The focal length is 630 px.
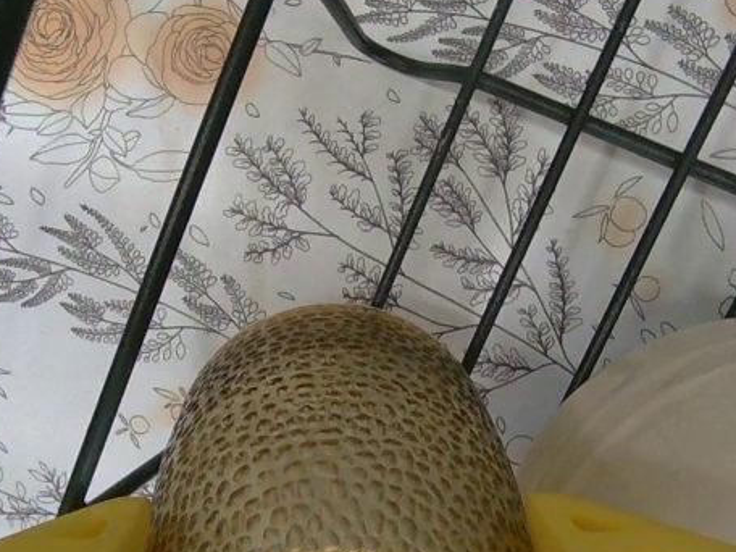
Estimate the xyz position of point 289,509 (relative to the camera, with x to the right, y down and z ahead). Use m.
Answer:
(-0.010, 0.029, 0.078)

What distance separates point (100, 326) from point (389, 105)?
0.333ft

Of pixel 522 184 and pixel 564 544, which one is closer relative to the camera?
pixel 564 544

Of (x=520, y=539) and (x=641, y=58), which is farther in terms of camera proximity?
(x=641, y=58)

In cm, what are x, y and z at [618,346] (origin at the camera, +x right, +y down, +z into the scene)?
(6.7, 1.9, 17.3)

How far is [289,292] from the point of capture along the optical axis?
173mm

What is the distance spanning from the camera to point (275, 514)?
0.077 metres

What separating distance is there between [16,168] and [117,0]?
0.178ft

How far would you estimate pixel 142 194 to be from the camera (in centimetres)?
17.1

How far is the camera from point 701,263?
0.170m

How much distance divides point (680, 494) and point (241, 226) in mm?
119

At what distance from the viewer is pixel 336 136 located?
0.555 ft

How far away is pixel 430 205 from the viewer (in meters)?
0.170

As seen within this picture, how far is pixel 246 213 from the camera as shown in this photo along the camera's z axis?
17.1 centimetres

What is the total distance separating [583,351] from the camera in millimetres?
173

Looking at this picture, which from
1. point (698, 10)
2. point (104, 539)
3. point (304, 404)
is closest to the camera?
point (104, 539)

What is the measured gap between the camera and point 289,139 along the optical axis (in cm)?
16.9

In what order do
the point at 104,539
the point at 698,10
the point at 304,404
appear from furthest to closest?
the point at 698,10 > the point at 304,404 > the point at 104,539

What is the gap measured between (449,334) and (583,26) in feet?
0.285

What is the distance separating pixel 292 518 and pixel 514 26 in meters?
0.138

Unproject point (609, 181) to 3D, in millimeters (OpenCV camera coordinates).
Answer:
(63, -25, 169)

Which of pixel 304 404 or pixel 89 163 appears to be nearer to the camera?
pixel 304 404
